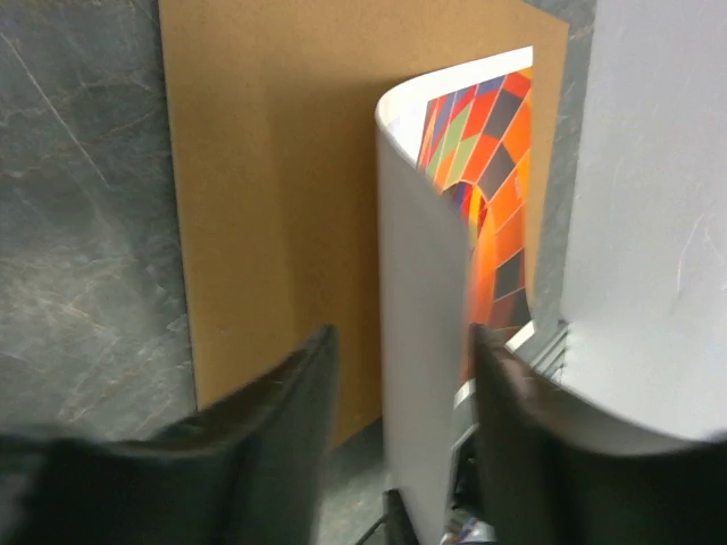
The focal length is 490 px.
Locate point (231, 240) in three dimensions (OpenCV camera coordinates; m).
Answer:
(-0.062, -0.015, 0.237)

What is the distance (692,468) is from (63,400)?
220mm

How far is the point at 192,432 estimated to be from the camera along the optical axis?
0.245 ft

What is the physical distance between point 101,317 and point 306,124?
13.0cm

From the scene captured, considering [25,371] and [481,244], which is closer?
[25,371]

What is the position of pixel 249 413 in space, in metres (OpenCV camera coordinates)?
(-0.019, 0.024, 0.084)

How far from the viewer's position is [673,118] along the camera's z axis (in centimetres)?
53.1

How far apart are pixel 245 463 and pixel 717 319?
0.67 m

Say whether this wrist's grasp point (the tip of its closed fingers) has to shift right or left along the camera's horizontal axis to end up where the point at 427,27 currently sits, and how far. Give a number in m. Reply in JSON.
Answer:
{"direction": "right", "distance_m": 0.029}

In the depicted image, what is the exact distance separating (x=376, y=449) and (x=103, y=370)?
0.23m

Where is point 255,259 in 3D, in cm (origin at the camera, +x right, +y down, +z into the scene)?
(-5.3, -0.6, 25.1)

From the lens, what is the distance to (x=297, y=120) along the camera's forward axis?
24.9 centimetres

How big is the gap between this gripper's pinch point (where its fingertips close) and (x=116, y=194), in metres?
0.13

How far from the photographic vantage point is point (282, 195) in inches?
9.97

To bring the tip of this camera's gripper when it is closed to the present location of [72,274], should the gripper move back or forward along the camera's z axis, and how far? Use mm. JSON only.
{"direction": "forward", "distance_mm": 43}

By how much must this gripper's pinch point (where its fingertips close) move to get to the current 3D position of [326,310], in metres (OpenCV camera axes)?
(-0.033, 0.004, 0.149)

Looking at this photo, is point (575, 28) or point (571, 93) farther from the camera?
point (571, 93)

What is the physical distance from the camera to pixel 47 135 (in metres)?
0.18

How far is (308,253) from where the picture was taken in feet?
0.91

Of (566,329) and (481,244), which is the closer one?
(481,244)

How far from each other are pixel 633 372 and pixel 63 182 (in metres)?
0.70

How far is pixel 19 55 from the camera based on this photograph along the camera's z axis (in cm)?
16.6

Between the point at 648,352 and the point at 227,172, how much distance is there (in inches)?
24.75

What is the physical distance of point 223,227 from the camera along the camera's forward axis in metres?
0.23

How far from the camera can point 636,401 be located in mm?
671

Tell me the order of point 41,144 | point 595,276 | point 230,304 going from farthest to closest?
1. point 595,276
2. point 230,304
3. point 41,144

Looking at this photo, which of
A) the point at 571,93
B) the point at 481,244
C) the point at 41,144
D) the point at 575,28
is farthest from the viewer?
the point at 571,93
